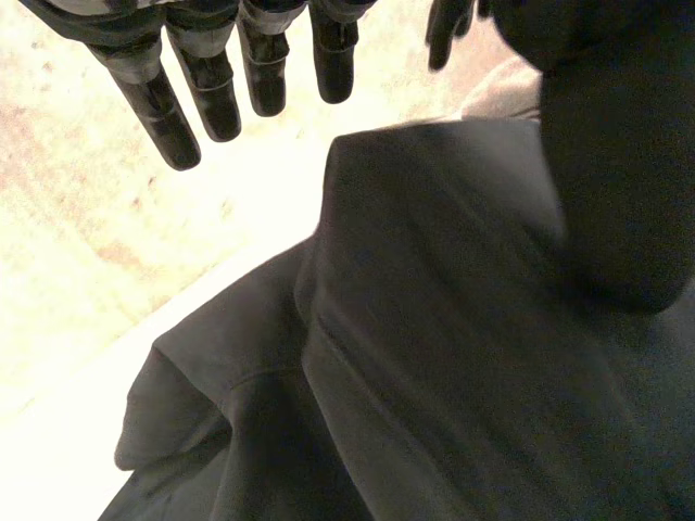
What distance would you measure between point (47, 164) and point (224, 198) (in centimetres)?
24.7

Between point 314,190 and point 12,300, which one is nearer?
point 12,300

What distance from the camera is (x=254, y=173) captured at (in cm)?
74.9

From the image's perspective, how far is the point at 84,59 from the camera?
58.6cm

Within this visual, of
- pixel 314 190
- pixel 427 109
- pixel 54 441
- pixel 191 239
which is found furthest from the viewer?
pixel 427 109

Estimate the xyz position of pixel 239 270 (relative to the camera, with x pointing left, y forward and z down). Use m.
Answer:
(0.159, 0.622, 0.010)

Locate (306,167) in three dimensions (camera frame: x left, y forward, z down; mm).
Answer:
(80, 815, -184)

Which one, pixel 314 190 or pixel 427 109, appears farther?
pixel 427 109

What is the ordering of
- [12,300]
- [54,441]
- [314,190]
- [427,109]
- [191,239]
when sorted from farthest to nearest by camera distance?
[427,109] > [314,190] > [191,239] > [12,300] > [54,441]

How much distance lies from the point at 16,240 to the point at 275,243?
0.336m

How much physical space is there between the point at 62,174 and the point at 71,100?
0.336 ft

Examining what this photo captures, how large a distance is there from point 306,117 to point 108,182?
1.222 ft

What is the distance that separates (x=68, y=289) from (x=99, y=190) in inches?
5.67

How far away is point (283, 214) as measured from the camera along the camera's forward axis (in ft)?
2.575

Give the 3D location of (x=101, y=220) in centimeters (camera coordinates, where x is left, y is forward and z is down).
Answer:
(35.2, 60.4, -6.2)

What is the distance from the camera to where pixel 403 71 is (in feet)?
3.173

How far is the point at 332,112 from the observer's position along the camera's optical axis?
2.785 ft

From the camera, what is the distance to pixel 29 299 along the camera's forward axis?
555 millimetres

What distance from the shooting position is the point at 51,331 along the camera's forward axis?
0.571m

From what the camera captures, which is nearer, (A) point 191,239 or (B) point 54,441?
(B) point 54,441

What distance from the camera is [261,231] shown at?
2.482 feet

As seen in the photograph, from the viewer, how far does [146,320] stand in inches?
25.18

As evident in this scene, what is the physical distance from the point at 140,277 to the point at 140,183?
0.140m
